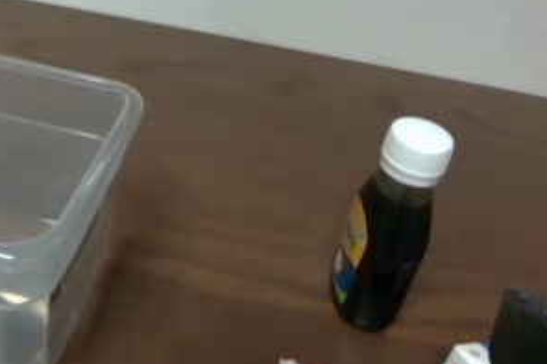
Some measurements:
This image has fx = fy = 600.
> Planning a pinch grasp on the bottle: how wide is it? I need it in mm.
39 millimeters.
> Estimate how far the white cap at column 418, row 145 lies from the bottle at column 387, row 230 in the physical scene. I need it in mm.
46 millimeters.
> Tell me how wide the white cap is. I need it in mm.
29 millimeters.
